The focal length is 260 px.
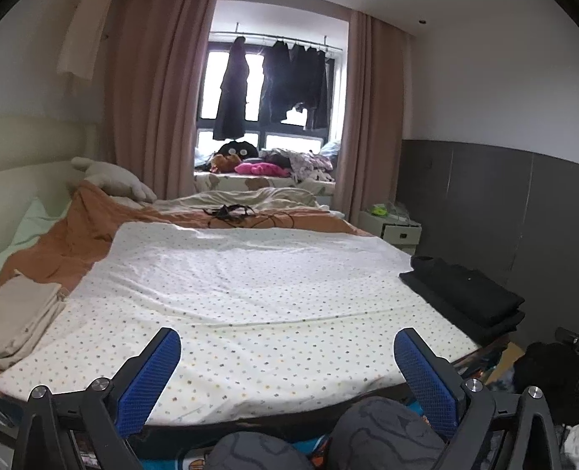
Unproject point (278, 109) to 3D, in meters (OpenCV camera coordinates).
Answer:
(-0.092, -1.155, 2.145)

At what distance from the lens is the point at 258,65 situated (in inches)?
90.25

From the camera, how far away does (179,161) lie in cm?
167.2

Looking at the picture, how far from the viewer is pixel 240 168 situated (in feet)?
6.949

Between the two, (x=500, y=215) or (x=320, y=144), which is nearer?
(x=500, y=215)

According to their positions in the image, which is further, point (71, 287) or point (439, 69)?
point (439, 69)

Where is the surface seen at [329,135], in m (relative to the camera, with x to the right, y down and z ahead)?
(0.468, -1.176, 2.835)

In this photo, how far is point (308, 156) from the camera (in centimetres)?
224.0

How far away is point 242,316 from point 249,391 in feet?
0.735

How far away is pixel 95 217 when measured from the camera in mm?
863

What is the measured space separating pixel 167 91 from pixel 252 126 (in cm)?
127.6

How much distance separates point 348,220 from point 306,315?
1675mm

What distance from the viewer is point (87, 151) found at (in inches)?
53.29

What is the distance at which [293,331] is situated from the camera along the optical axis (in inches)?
20.40

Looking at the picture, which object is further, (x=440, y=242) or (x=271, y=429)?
(x=440, y=242)

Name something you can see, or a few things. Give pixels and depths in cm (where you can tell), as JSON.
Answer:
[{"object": "window", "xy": [253, 88]}, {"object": "white nightstand", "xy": [392, 232], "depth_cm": 184.3}, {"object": "white dotted sheet", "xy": [250, 290], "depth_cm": 68.4}, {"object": "orange blanket", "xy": [75, 236], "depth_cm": 80.3}, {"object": "loose black garment", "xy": [542, 373]}]

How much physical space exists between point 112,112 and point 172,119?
48.8cm

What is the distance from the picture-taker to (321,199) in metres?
2.166
